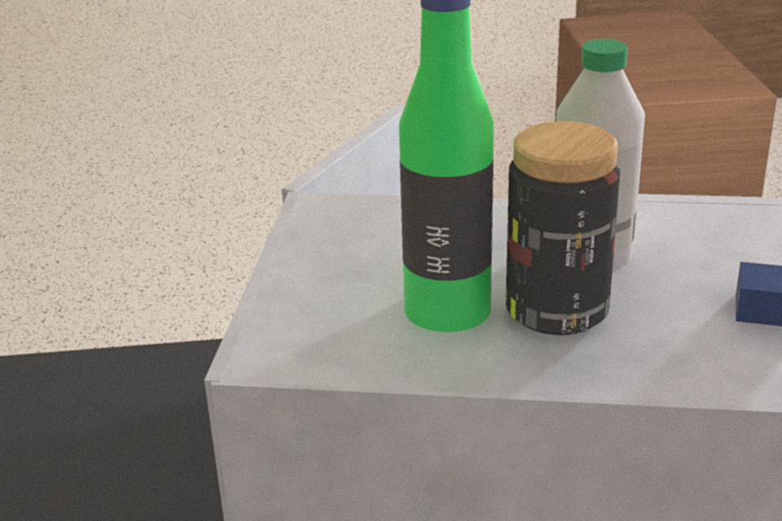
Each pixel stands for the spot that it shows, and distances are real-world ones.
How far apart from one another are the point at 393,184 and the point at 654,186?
1459 mm

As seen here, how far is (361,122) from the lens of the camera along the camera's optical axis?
381.7 cm

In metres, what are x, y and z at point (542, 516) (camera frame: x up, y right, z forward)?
(-0.166, 0.098, 0.727)

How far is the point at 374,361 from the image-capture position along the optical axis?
72.2cm

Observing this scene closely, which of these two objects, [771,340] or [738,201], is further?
[738,201]

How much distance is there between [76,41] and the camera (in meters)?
4.645

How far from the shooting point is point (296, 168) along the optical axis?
11.526ft

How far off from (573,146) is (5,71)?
4065mm

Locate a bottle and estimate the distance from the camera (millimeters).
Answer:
(446,178), 692 millimeters

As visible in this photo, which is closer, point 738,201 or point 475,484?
point 475,484

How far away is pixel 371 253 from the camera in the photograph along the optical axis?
0.844 metres

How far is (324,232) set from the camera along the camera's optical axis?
87.5cm

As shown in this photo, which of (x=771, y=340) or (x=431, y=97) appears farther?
(x=771, y=340)

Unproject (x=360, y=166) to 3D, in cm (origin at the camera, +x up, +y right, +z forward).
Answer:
(8.6, -2.8, 103.1)

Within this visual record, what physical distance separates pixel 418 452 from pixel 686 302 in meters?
0.216

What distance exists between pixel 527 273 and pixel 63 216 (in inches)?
109.06

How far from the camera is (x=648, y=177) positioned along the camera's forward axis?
2428mm

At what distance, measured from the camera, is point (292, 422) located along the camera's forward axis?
28.09 inches
